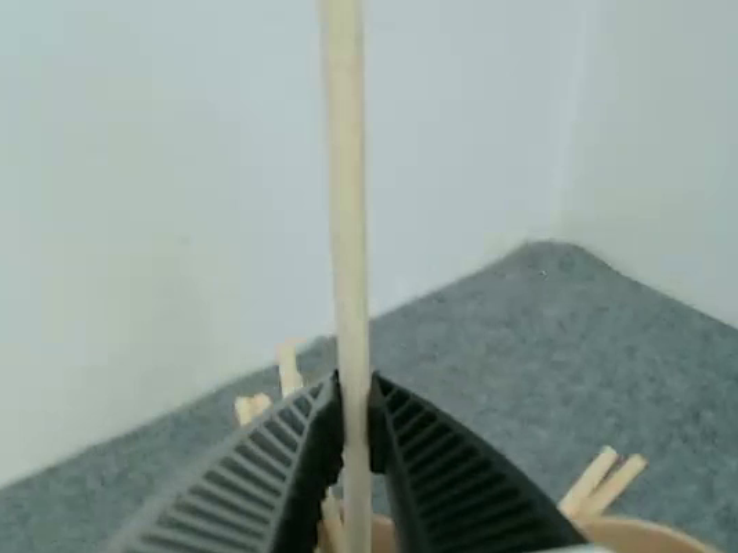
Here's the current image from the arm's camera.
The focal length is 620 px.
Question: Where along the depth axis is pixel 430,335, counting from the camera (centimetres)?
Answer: 55.1 cm.

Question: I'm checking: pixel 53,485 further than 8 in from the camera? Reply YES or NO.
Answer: YES.

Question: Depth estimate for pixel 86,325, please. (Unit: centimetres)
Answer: 39.9 cm.

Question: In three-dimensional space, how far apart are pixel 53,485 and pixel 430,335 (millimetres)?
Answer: 304 mm.

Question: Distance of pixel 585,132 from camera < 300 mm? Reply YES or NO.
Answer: NO.

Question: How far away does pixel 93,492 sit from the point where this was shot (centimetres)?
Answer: 40.9 cm.

